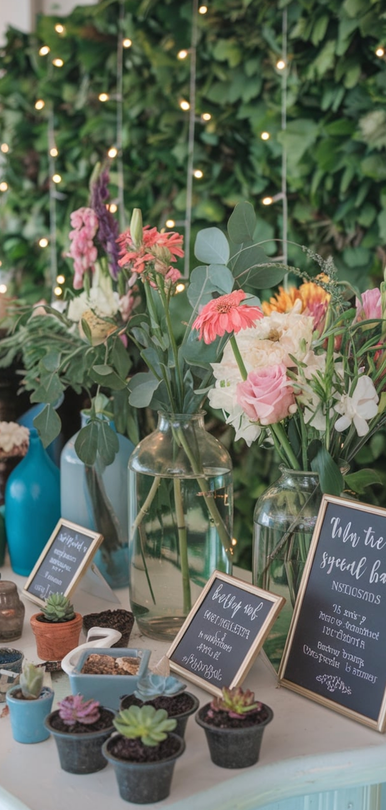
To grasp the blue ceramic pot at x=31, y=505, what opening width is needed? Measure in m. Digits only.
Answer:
0.07
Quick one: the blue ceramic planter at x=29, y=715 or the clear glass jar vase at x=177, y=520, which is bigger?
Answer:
clear glass jar vase
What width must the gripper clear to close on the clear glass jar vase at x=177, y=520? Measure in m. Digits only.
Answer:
0.12
